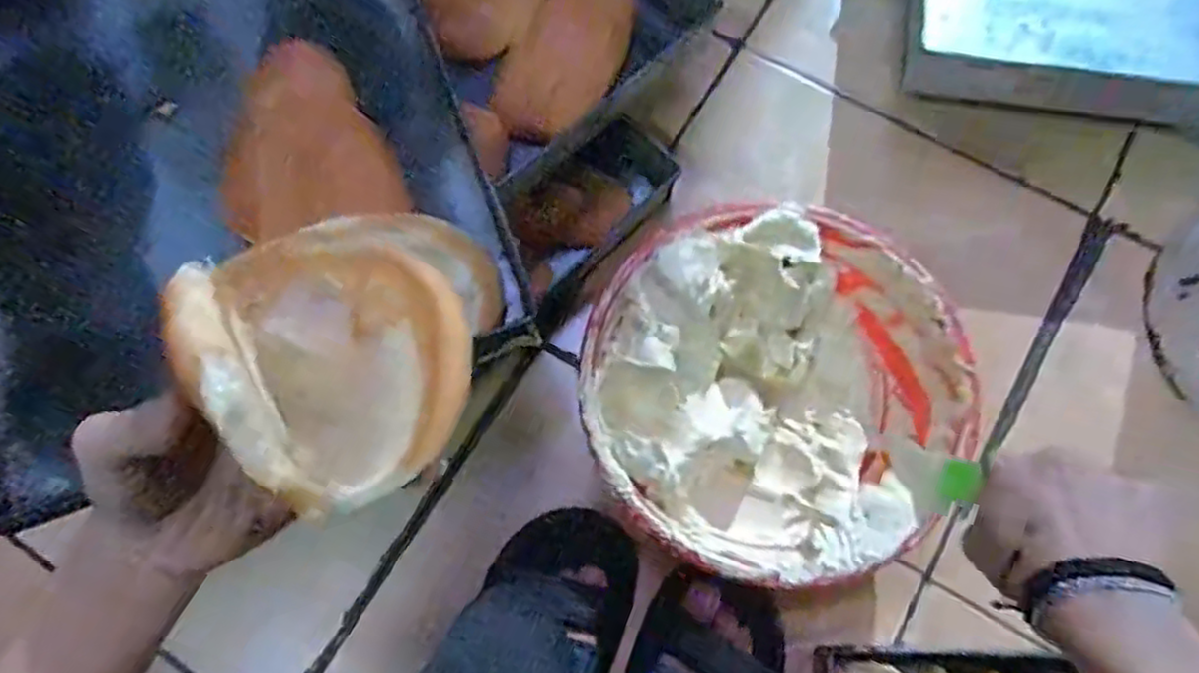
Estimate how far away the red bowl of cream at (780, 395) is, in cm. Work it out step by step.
Edge pixels: (578, 395), (982, 398)
Actual size ~ 34.0 cm
Size in pixels = sqrt((982 - 578)**2 + (398 - 395)**2) = 404 px
Focal length ~ 690 px
Depth = focal length * actual size / size in pixels = 690 * 34.0 / 404 = 58.1 cm
